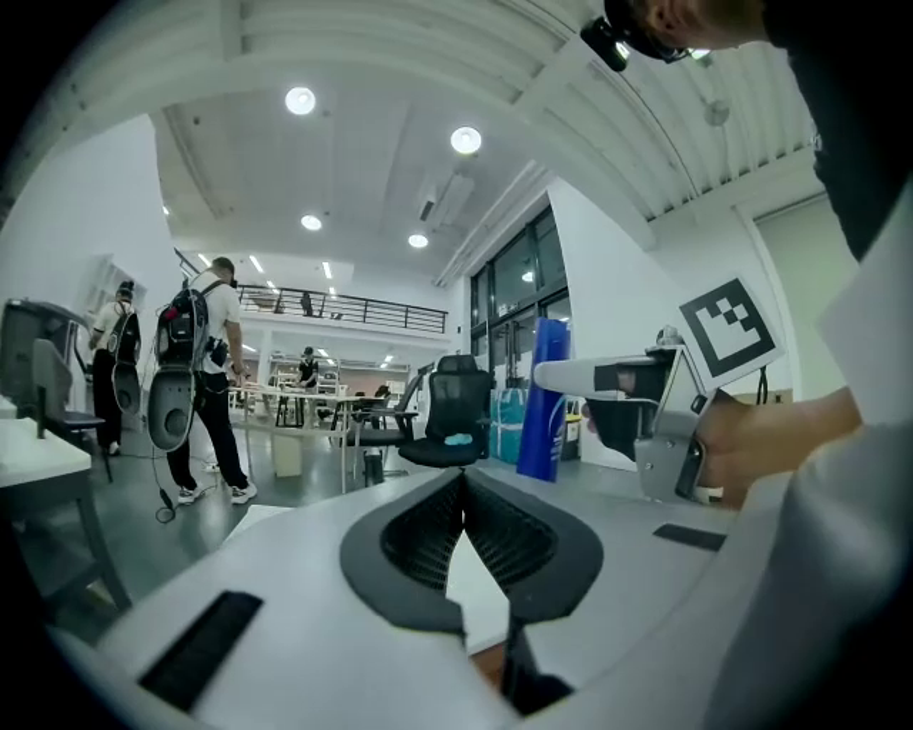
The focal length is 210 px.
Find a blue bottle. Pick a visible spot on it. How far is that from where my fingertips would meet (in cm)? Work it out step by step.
Where the fingertips would meet: at (472, 462), depth ≈ 11.0 cm
Blue bottle: at (542, 398), depth ≈ 19.1 cm
Forward = object depth - fingertip depth = 19.1 - 11.0 = 8.1 cm
Right of the fingertips ≈ 7.1 cm
Down from the fingertips ≈ -2.1 cm
Total distance = sqrt(forward^2 + right^2 + down^2) = sqrt(8.1^2 + 7.1^2 + (-2.1)^2) = 11.0 cm
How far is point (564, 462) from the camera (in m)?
2.234
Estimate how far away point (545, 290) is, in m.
3.512
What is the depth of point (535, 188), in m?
3.353
